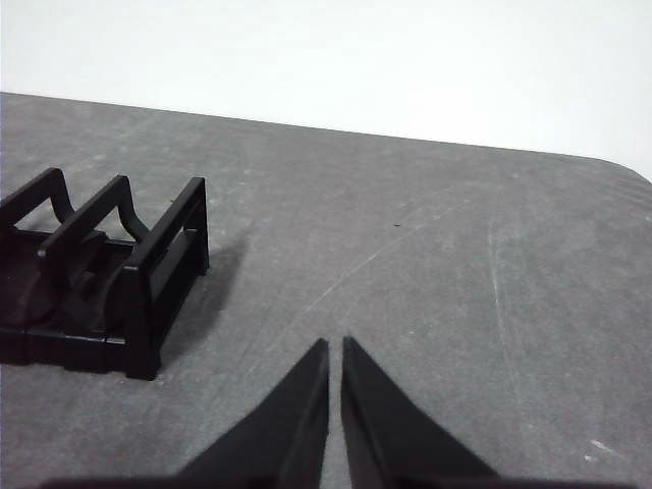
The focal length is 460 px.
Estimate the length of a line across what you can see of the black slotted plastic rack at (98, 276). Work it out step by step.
Physical size ≈ 11.9 cm
Edge pixels: (95, 371), (107, 184)
Size in the image = √((107 - 95)² + (371 - 184)²) = 187 px
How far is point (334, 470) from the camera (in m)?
0.233
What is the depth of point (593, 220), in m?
0.524
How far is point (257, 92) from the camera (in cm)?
69.0
